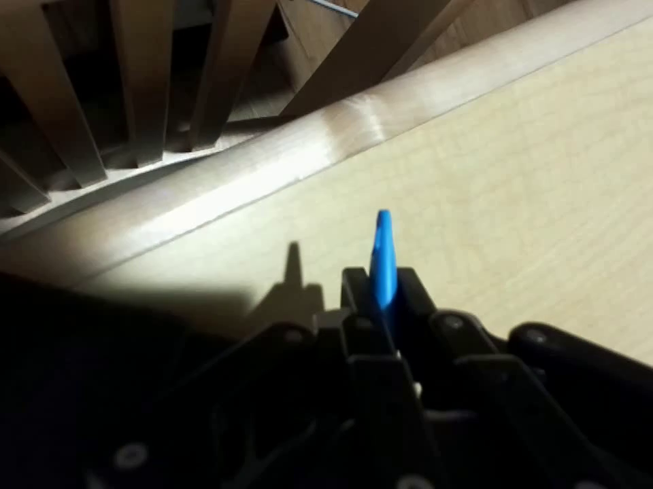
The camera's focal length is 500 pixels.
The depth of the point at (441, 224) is 10.1 inches.
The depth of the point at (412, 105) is 9.8 inches.
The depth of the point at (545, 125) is 11.1 inches.
